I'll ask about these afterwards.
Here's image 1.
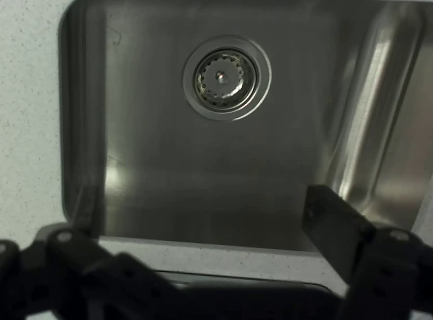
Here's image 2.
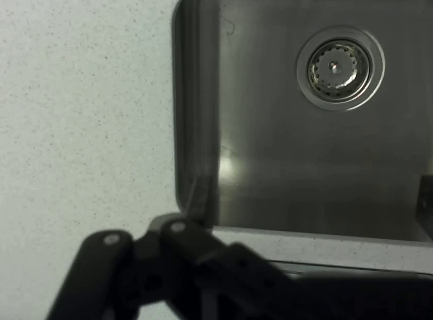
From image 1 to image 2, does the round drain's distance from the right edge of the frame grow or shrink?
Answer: Shrink.
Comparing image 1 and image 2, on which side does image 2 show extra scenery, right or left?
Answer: Left.
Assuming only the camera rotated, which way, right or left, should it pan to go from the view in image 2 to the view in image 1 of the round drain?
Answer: Right.
